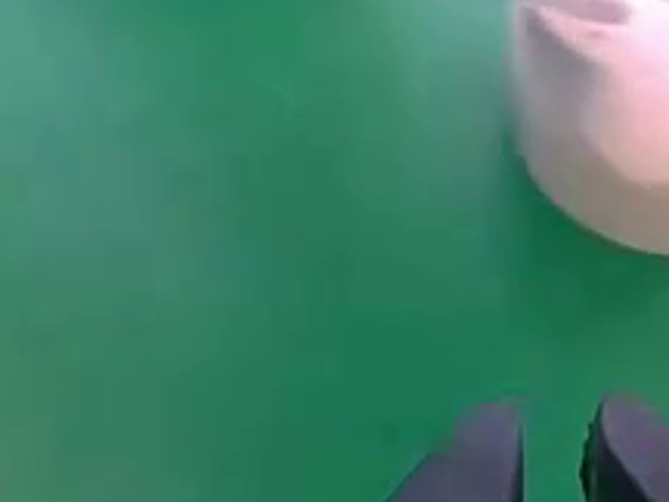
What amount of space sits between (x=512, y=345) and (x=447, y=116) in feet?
0.302

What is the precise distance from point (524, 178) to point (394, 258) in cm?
5.5

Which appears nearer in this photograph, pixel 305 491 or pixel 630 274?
pixel 305 491

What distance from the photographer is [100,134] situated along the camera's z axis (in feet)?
1.137

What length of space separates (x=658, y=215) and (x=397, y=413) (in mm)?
97

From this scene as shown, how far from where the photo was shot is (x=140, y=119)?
0.350 m

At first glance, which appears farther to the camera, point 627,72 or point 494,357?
point 494,357

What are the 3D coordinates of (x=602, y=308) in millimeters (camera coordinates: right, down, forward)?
(83, 18, 302)

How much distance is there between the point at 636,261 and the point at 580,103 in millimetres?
65

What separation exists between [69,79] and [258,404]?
0.143m

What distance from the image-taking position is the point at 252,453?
280 millimetres

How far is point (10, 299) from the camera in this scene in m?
0.311

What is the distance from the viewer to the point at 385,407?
28.6cm

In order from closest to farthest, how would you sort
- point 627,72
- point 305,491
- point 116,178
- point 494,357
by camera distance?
1. point 627,72
2. point 305,491
3. point 494,357
4. point 116,178

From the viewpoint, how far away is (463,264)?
0.314 meters

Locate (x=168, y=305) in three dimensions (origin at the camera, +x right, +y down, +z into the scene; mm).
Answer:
(-48, 16, 308)

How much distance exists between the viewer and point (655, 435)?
0.293ft

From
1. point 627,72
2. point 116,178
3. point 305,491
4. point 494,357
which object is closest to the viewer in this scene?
point 627,72

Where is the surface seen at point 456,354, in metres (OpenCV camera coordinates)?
(0.037, 0.031, 0.295)

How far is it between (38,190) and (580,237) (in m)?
0.173

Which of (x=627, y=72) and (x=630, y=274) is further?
(x=630, y=274)

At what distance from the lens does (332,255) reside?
0.316 meters

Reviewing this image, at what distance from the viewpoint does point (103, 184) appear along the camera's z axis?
334 mm
